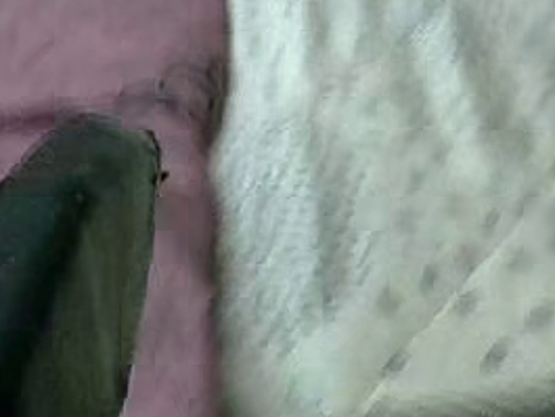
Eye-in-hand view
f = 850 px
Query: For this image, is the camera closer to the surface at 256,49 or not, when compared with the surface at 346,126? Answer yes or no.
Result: no
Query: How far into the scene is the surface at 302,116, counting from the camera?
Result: 33.3 centimeters
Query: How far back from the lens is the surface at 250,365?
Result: 25.0 centimeters
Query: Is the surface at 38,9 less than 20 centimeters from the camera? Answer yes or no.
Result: no
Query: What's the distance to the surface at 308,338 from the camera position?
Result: 25.4 centimeters
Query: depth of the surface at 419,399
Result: 23.5 centimeters
